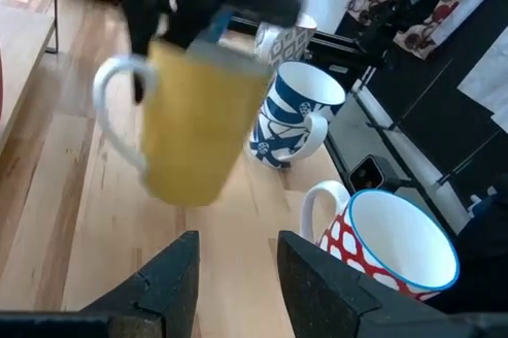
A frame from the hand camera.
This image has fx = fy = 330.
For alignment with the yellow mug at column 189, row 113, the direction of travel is left.
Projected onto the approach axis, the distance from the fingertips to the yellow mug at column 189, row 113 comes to 13.2cm.
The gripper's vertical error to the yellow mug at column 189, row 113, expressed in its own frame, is 2.6cm up.
